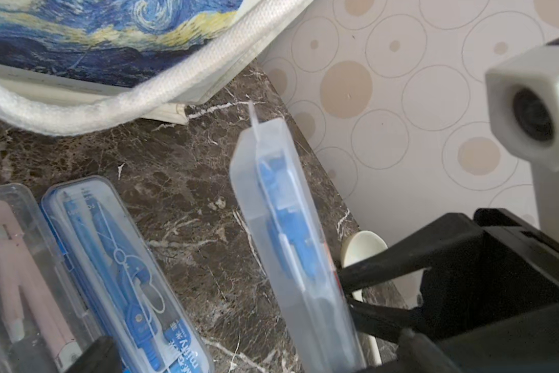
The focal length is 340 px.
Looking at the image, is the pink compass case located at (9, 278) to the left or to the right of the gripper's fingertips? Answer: left
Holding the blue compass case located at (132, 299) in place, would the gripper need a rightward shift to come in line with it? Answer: no
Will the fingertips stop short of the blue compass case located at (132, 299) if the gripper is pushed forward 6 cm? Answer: yes
